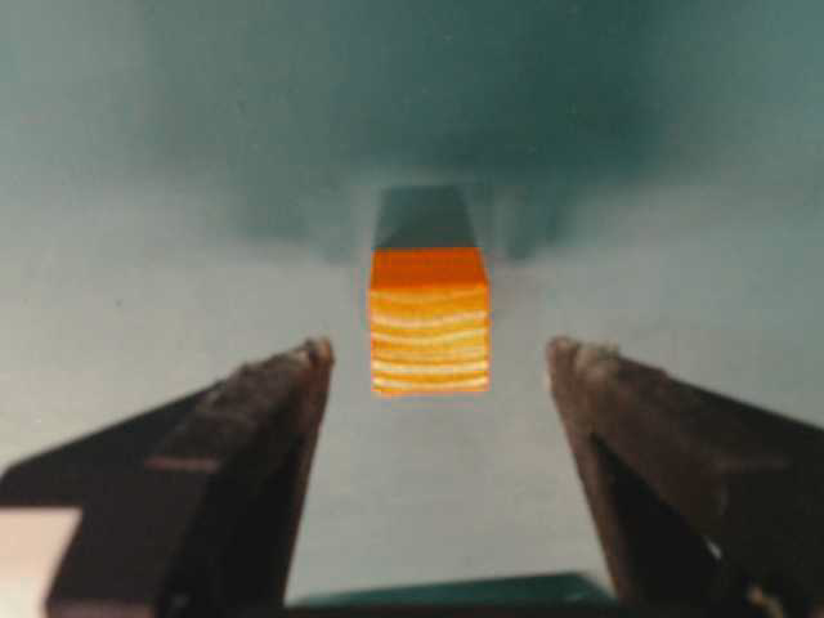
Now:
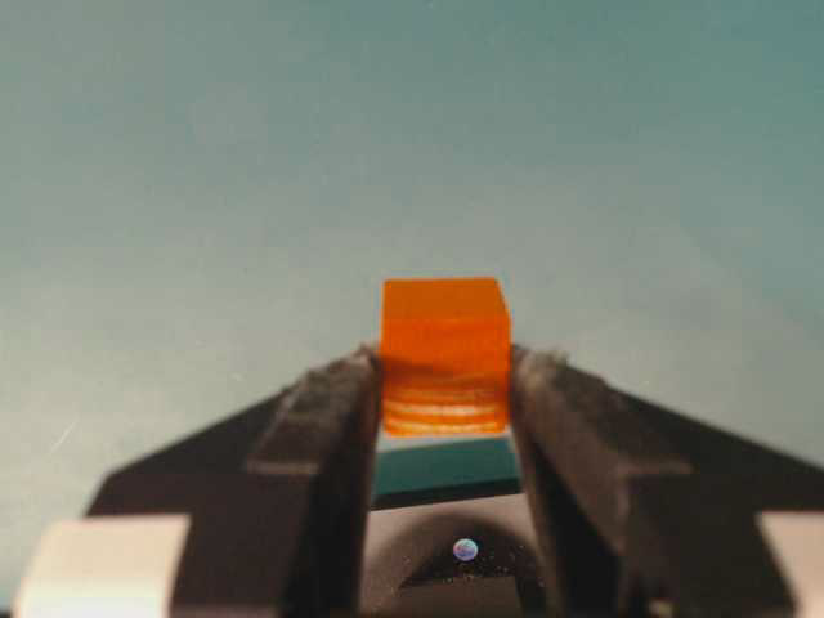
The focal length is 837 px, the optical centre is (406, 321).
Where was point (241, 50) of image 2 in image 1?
out of view
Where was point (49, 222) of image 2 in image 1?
out of view
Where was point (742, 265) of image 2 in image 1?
out of view
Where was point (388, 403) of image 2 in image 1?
moved
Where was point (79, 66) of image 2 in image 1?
out of view
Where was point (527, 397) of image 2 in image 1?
on the gripper
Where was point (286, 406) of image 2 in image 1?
on the gripper
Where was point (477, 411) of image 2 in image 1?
moved
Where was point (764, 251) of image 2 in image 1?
out of view
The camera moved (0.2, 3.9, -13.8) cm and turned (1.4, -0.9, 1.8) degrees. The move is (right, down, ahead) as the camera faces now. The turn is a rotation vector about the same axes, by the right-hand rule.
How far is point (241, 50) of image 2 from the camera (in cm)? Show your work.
In image 1: out of view, so can't triangulate
Estimated depth ≈ 28.6 cm
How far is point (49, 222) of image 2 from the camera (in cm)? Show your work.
In image 1: out of view, so can't triangulate
Estimated depth ≈ 30.6 cm
